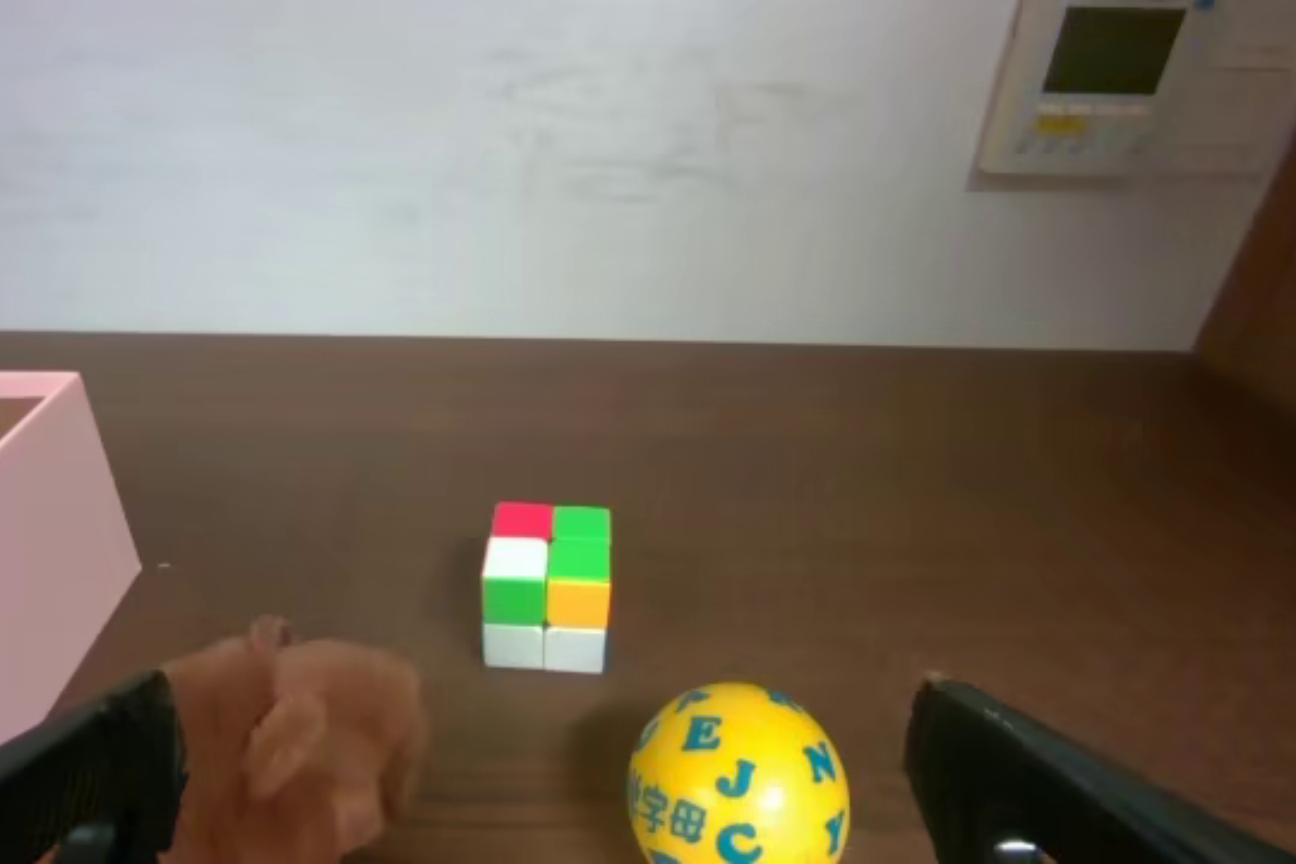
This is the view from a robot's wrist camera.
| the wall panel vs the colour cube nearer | The colour cube. |
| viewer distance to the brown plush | 212 millimeters. |
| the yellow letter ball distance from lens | 211 millimeters. |
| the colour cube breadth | 48 millimeters. |
